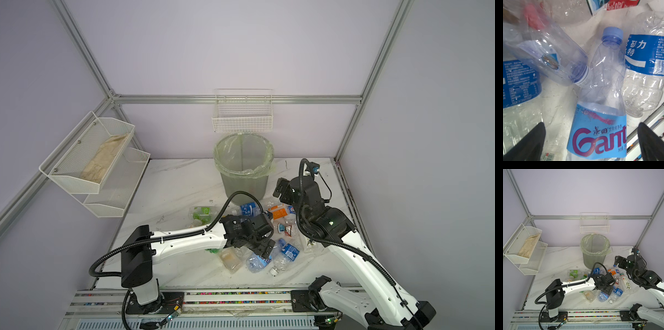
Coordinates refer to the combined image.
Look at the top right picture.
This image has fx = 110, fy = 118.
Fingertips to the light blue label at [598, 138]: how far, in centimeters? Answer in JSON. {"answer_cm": 3.0}
